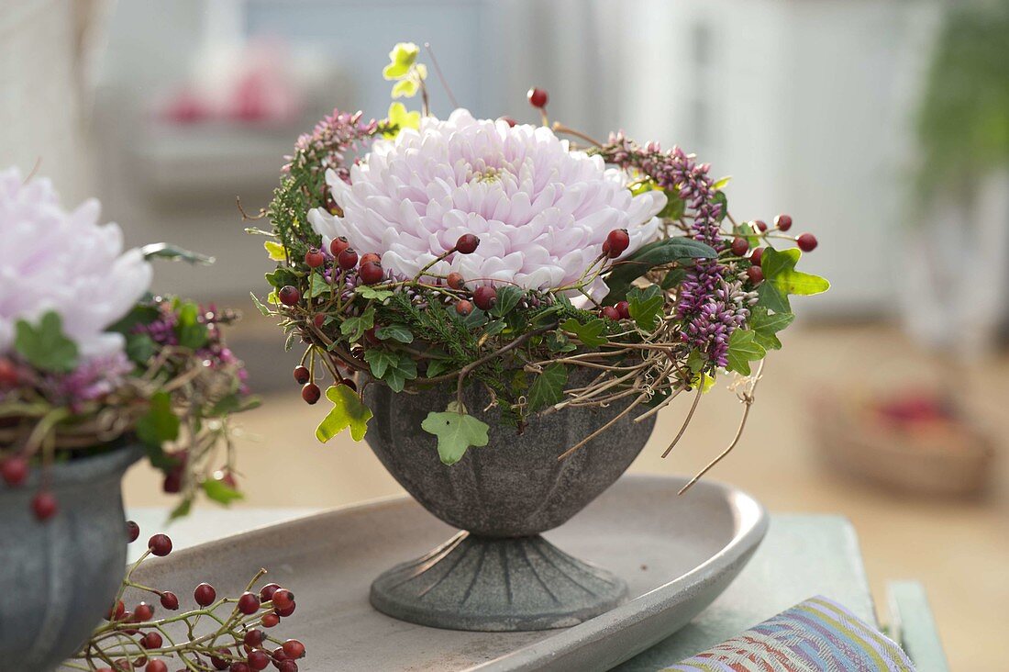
the vase pedestal base camera distance: 28.0 in
the grey urn vase at (x=500, y=514) width estimate: 4.3 in
the ceramic oval tray at (x=404, y=531) camera depth: 32.2 in
